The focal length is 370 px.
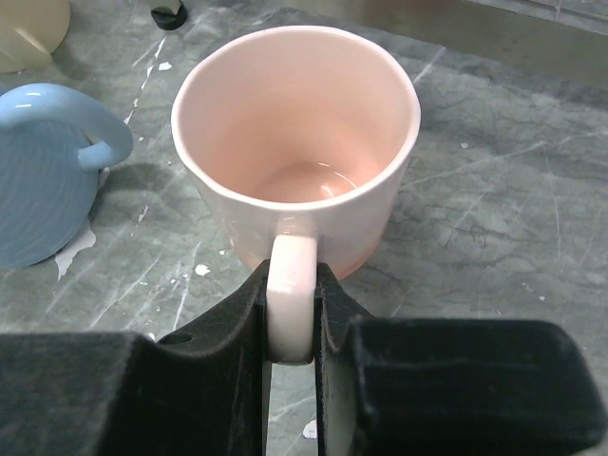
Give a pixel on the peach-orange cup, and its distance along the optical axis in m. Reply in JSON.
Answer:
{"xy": [296, 142], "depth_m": 0.193}

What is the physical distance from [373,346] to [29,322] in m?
0.258

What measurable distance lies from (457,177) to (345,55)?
4.20 inches

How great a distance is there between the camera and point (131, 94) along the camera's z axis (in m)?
0.248

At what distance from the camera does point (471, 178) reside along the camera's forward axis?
217 millimetres

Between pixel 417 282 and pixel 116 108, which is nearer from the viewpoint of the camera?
pixel 417 282

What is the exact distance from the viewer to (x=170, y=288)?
216 mm

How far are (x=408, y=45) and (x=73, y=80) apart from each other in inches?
8.96

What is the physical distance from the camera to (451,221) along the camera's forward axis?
0.212 metres

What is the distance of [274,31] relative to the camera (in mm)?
146

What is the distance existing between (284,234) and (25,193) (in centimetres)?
14.7

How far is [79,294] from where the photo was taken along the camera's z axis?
0.722 ft

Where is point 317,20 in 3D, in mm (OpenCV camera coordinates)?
(4, -137, 248)

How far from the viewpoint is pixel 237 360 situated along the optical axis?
0.206 feet

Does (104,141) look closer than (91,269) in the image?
Yes

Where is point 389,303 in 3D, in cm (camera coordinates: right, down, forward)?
(4.3, 4.3, 20.5)

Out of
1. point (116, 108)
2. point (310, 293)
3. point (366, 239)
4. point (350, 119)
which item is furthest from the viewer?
point (116, 108)

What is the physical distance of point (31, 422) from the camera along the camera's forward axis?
0.094ft
